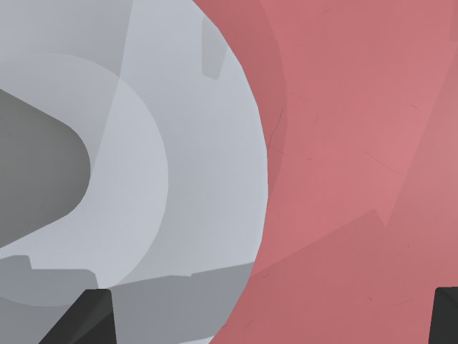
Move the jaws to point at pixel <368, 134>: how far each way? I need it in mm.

right: 55; up: 50

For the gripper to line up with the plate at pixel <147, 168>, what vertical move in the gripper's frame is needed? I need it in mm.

up: 33

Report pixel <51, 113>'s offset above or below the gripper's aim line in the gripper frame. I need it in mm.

up: 60

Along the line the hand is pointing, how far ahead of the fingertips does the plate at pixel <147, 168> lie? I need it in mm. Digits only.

65

